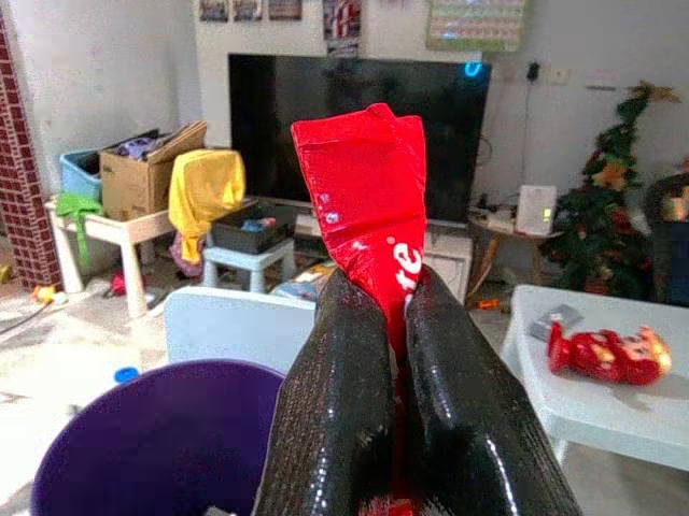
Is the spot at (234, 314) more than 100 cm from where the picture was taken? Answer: Nope
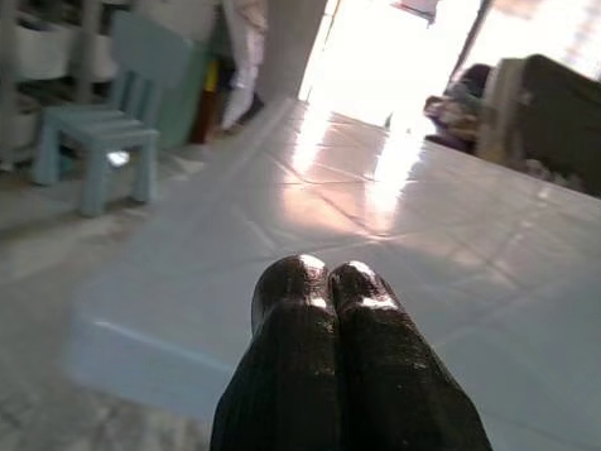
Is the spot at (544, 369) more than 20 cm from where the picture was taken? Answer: Yep
